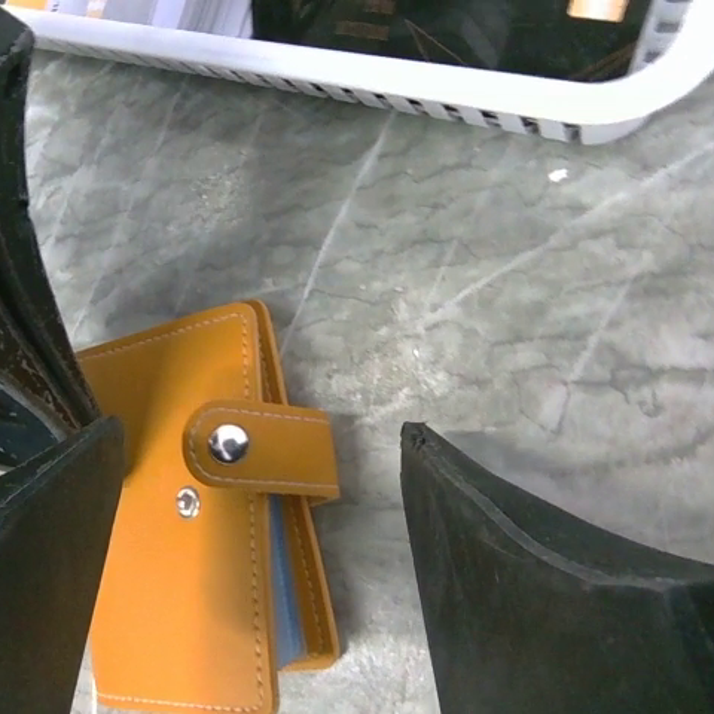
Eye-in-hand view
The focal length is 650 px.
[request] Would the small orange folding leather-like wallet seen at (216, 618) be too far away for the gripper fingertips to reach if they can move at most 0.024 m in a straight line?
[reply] yes
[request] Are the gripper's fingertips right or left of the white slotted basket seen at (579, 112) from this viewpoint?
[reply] left
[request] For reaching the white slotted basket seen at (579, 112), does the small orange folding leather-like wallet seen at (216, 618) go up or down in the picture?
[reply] up
